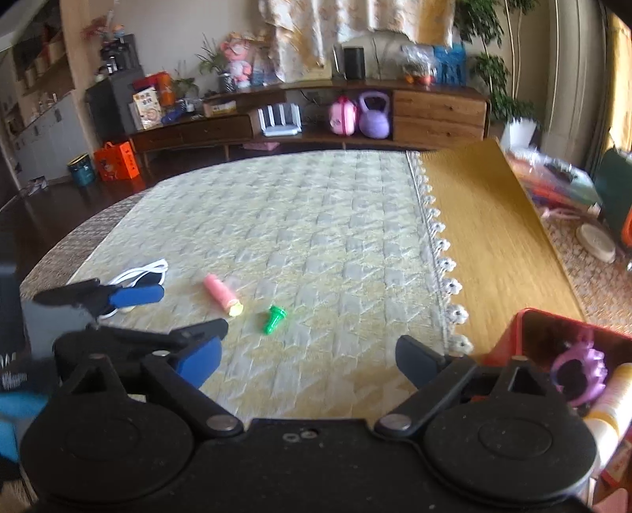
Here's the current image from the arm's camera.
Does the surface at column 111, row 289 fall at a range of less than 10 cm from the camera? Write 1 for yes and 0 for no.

0

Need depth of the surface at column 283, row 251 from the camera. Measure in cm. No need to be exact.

34

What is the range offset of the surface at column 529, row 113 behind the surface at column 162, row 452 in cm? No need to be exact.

101

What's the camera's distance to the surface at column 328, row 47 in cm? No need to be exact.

133

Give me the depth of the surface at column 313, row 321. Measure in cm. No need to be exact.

26

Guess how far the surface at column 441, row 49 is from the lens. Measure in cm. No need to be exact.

119

